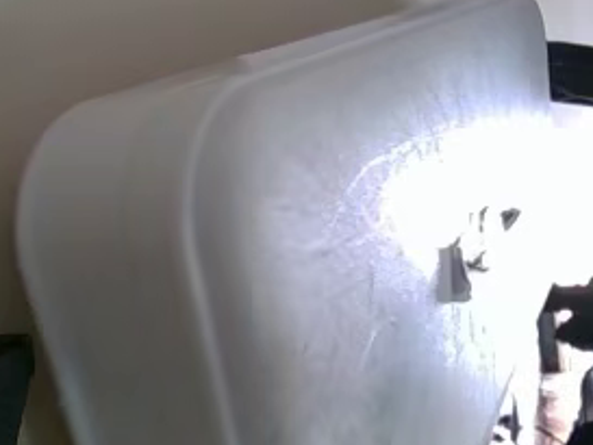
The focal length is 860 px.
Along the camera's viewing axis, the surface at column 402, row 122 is 12.8 cm out.
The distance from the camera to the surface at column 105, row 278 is 8.9 cm.
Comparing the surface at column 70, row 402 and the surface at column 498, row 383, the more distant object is the surface at column 498, row 383.
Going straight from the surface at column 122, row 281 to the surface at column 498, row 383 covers 12.1 cm.
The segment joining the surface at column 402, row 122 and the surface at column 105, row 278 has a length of 5.7 cm.
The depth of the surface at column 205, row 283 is 8.2 cm.
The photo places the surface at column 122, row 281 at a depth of 8.7 cm.
